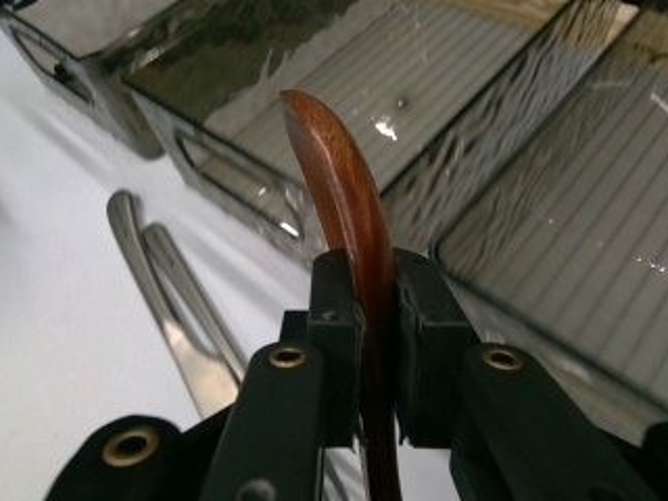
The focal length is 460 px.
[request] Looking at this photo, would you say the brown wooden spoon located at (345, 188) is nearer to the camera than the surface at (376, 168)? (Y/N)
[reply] Y
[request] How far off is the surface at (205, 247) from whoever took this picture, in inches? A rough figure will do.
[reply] 10
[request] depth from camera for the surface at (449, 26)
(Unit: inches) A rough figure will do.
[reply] 13
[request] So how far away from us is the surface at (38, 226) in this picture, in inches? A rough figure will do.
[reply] 11
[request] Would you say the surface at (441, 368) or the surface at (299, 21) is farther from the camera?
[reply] surface at (299, 21)
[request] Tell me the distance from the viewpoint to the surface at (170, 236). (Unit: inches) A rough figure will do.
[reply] 10
